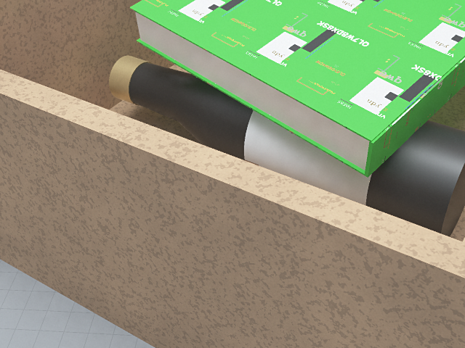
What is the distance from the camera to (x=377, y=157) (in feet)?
0.989

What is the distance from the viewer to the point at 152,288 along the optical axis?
271mm

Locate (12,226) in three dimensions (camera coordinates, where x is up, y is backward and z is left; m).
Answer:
(-0.026, -0.317, 0.109)

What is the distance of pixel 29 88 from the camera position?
0.843 ft

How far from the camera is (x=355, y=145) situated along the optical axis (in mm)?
301

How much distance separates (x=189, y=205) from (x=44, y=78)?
0.214 m

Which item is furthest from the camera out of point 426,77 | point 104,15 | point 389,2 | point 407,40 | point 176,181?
point 104,15

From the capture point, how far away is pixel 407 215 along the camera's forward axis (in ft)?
1.056

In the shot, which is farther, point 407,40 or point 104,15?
point 104,15

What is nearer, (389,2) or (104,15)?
(389,2)

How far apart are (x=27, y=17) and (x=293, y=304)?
24.6 centimetres

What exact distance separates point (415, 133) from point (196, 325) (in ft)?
0.482

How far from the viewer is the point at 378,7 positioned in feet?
1.172

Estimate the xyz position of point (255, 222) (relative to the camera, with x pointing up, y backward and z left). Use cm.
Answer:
(-1.6, -20.8, -0.7)

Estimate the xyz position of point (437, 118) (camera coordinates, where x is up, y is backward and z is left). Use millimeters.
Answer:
(38, -438, -140)

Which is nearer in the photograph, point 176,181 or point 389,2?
point 176,181

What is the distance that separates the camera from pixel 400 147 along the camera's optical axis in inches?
12.59

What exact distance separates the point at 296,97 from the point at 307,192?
118 millimetres

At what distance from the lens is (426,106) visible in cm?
31.7

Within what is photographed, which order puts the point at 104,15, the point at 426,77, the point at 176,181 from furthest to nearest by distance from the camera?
the point at 104,15 > the point at 426,77 > the point at 176,181

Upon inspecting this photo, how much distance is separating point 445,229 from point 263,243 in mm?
150

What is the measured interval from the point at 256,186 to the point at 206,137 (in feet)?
0.579

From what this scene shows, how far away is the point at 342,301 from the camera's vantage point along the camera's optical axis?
20.5cm
